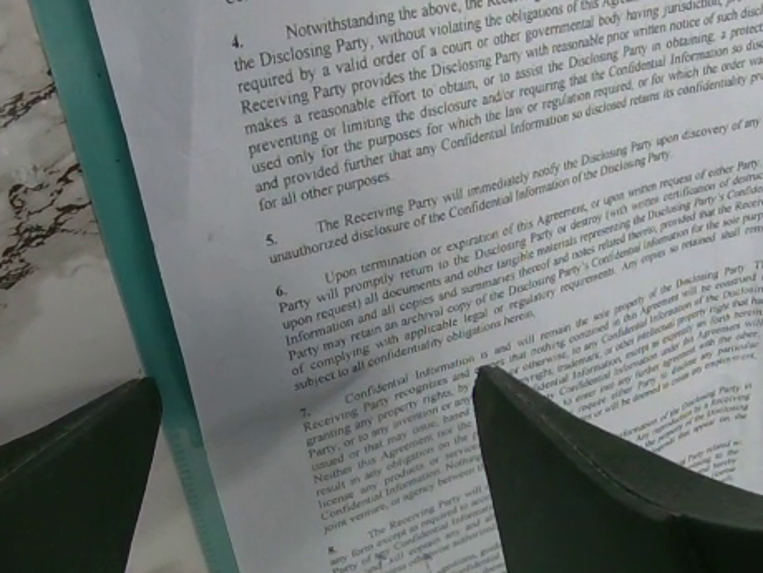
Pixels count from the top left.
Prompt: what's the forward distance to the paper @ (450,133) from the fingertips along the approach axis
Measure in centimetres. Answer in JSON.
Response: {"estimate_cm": 5.3}

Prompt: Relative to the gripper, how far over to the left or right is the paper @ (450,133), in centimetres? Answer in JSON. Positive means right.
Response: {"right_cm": 3.4}

